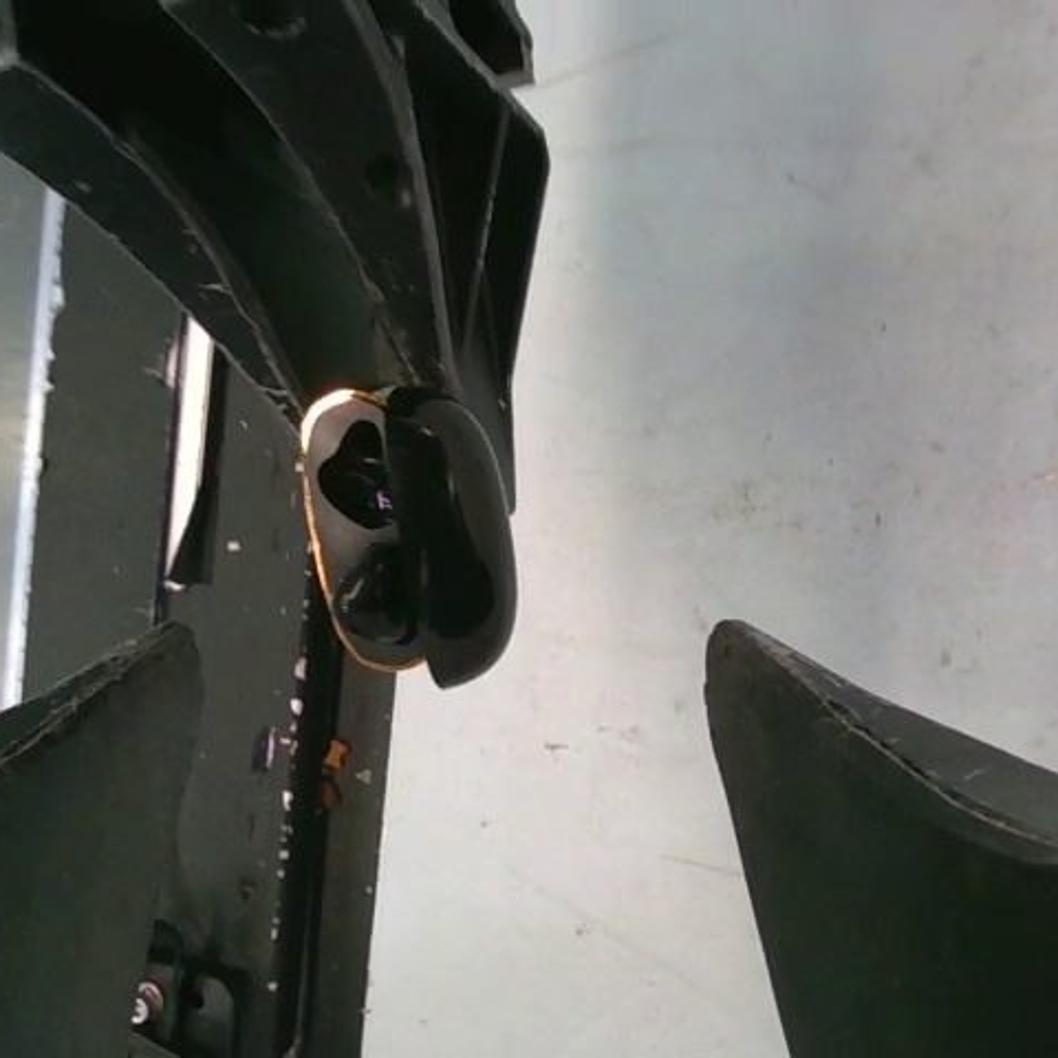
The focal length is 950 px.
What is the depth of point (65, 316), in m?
0.362
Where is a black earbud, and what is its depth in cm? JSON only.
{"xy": [402, 483], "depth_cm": 16.8}
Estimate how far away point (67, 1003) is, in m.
0.100
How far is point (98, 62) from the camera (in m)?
0.137
